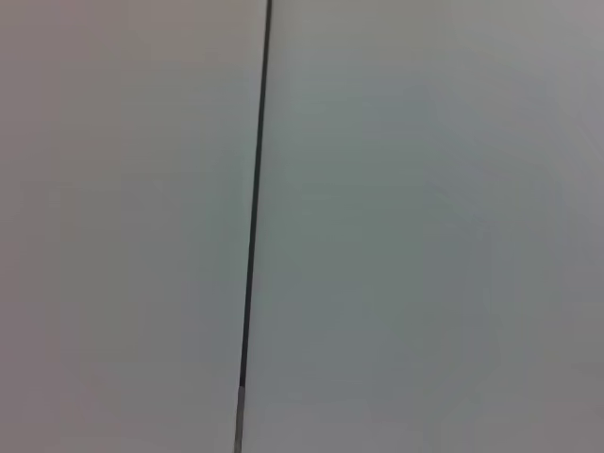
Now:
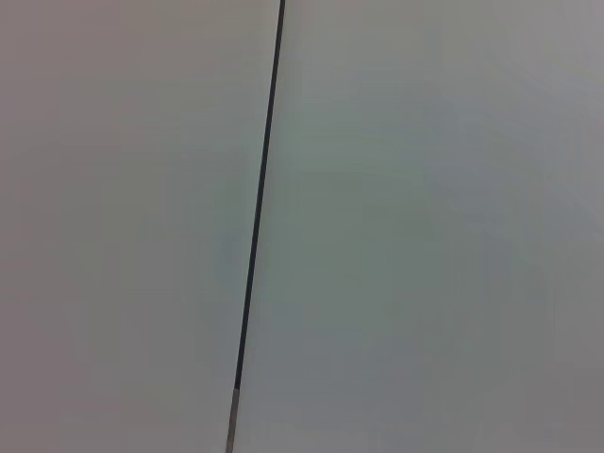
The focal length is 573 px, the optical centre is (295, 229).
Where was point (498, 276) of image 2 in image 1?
[506, 251]
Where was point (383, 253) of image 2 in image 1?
[384, 234]
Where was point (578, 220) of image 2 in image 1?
[585, 187]
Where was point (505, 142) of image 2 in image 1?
[505, 109]
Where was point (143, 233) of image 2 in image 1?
[127, 229]
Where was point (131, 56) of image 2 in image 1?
[100, 37]
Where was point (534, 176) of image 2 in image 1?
[538, 143]
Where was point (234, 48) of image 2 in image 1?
[212, 24]
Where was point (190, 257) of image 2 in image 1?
[179, 251]
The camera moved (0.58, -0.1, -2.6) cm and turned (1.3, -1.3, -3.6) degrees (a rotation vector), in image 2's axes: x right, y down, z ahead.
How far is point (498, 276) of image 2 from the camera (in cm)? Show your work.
In image 1: (506, 251)
Lens distortion: small
With the camera's turn undone = (506, 251) rotated by (-1.3, 1.3, 3.6) degrees = (519, 278)
Shift in x = 519 - 498 = 21 px
Pixels from centre = 519 - 295 = 224 px
Depth = (focal length * move right - pixels from centre * move ahead) / shift = (573 * 0.58 - 224 * (-2.6)) / 21 = (332.34 - (-582.4)) / 21 = 914.74 / 21 = 43.6 cm
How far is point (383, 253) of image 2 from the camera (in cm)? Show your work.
In image 1: (384, 234)
Lens distortion: small
With the camera's turn undone = (384, 234) rotated by (-1.3, 1.3, 3.6) degrees = (397, 253)
Shift in x = 397 - 383 = 14 px
Pixels from centre = 397 - 295 = 102 px
Depth = (focal length * move right - pixels from centre * move ahead) / shift = (573 * 0.58 - 102 * (-2.6)) / 14 = (332.34 - (-265.2)) / 14 = 597.54 / 14 = 42.7 cm
